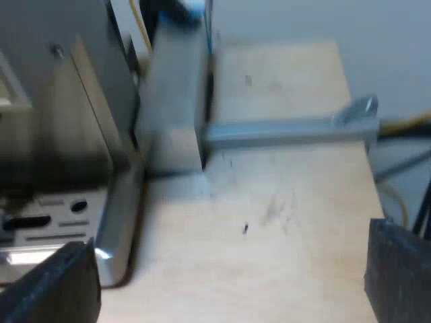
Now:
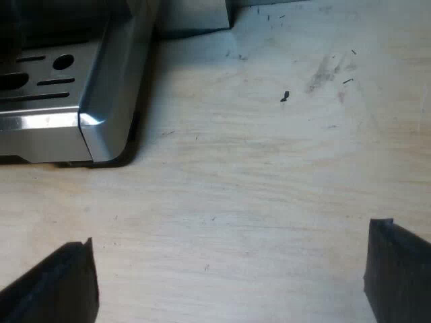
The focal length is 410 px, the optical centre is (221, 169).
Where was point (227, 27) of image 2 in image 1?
[200, 168]
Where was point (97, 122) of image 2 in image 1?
[107, 257]
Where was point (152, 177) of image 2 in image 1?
[146, 296]
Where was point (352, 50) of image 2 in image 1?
[293, 192]
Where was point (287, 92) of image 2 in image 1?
[246, 225]
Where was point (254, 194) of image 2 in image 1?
[225, 310]
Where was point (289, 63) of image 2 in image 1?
[248, 201]
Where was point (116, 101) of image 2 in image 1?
[120, 239]
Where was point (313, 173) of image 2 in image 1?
[267, 293]
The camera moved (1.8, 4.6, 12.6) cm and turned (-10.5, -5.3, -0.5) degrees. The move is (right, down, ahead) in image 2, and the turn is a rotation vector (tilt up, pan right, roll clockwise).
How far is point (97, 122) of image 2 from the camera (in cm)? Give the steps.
Match in image 1: (107, 257)
Lens distortion: small
Corrected for the turn = (107, 257) rotated by (10.5, 5.3, 0.5) degrees = (149, 179)
Parallax in y = 179 - 122 = 57 px
Pixels from centre = 179 - 169 = 10 px
Depth = (focal length * move down - pixels from centre * move ahead) / parallax = (410 * 4.6 - 10 * 12.6) / 57 = (1886 - 126) / 57 = 1760 / 57 = 30.9 cm
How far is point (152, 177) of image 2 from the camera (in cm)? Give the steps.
Match in image 1: (146, 296)
Lens distortion: small
Corrected for the turn = (146, 296) rotated by (10.5, 5.3, 0.5) degrees = (186, 216)
Parallax in y = 216 - 177 = 39 px
Pixels from centre = 216 - 169 = 47 px
Depth = (focal length * move down - pixels from centre * move ahead) / parallax = (410 * 4.6 - 47 * 12.6) / 39 = (1886 - 592.2) / 39 = 1293.8 / 39 = 33.2 cm
